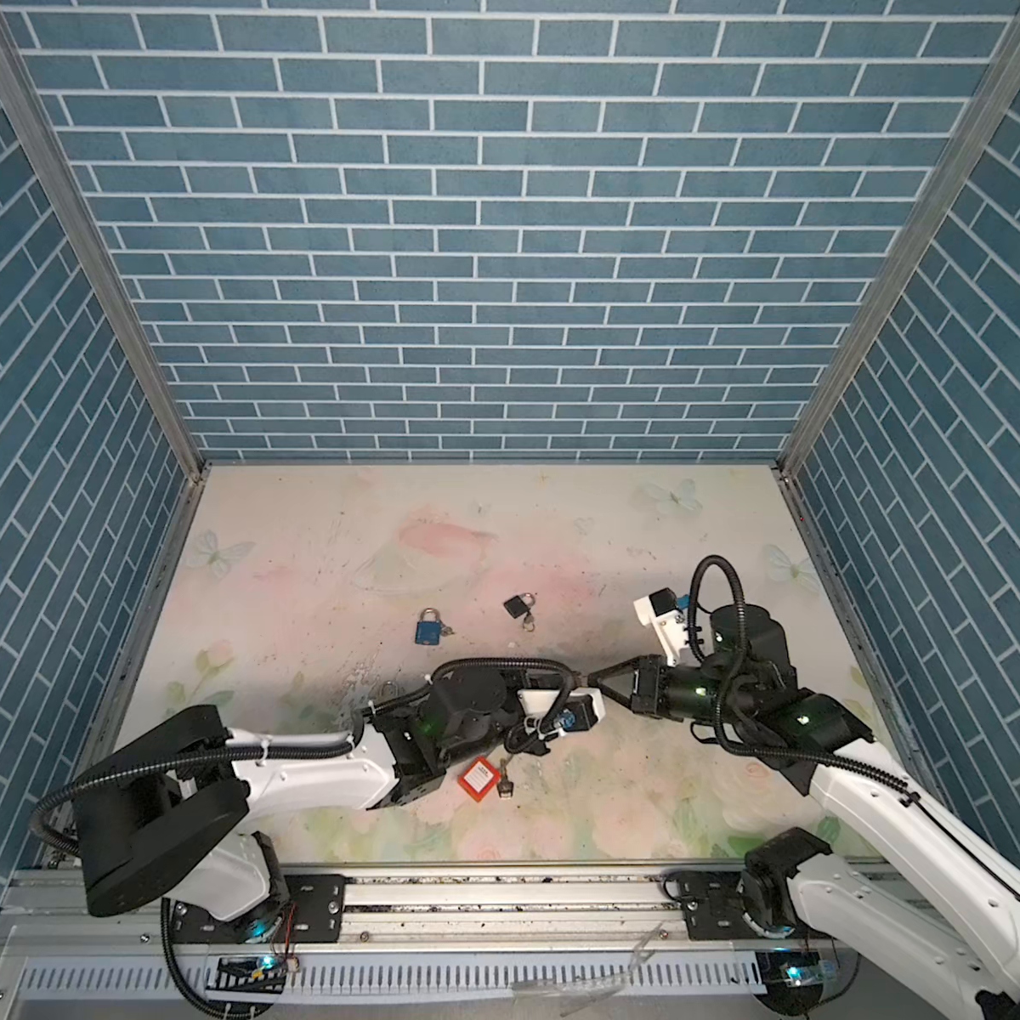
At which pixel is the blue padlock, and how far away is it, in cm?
(427, 630), 99.2 cm
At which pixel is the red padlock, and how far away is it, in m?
(479, 779), 0.839 m
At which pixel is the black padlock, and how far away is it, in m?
(517, 606), 1.023 m
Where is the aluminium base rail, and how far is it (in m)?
(647, 942), 0.731 m
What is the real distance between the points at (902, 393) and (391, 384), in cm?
82.3
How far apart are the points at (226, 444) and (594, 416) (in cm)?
72.2
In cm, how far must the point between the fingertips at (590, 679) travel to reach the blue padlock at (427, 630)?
31.3
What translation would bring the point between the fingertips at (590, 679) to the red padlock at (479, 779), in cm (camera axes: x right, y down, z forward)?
-13.4, 15.2, 7.5
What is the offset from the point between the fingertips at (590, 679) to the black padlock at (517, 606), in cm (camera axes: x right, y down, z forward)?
-6.9, -5.3, 25.9
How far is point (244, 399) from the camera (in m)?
1.154
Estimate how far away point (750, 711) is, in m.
0.606
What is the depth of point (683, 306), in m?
1.012
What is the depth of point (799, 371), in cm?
111.3
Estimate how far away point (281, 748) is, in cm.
50.7
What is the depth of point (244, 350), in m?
1.071
